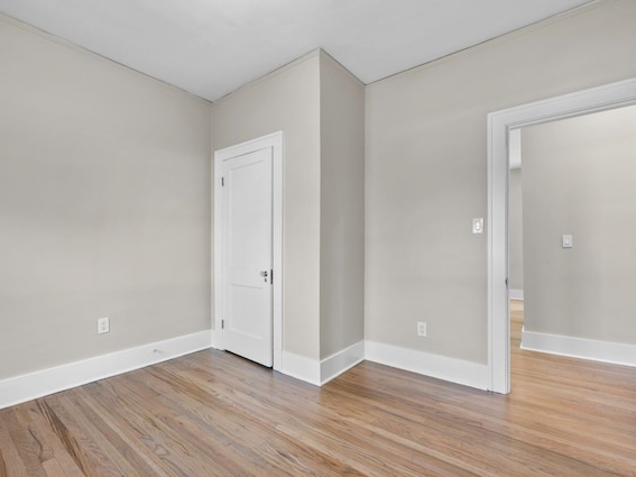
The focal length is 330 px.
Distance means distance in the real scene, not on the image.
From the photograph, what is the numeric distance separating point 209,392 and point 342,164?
214 centimetres

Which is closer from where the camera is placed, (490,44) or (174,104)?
(490,44)

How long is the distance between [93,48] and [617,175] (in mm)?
4772

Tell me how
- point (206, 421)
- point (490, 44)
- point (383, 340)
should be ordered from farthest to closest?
point (383, 340) → point (490, 44) → point (206, 421)

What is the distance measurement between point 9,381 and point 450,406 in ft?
9.98

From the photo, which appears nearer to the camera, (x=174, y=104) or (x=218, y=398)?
(x=218, y=398)

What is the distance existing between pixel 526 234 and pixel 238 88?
343 cm

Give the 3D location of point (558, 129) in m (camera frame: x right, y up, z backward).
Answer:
(2.49, 1.13, -3.53)

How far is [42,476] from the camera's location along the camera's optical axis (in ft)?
5.22

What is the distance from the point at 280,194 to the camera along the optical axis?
2.90 metres

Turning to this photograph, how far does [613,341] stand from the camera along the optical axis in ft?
10.4

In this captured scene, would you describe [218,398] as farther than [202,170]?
No

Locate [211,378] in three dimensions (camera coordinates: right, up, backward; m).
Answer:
(-0.89, -1.17, -2.72)

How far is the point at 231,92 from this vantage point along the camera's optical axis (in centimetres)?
335

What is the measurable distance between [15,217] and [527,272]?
4.68 m

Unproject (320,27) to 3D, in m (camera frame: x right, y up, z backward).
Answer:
(0.01, 1.53, -2.41)

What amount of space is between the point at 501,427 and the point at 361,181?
2155 millimetres

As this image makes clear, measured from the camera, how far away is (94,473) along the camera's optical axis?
5.31 ft

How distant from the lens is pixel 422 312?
9.49 ft

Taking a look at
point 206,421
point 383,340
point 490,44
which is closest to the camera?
point 206,421

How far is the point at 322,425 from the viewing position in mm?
2061

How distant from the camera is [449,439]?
1925 millimetres

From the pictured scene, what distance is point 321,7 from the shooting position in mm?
2205
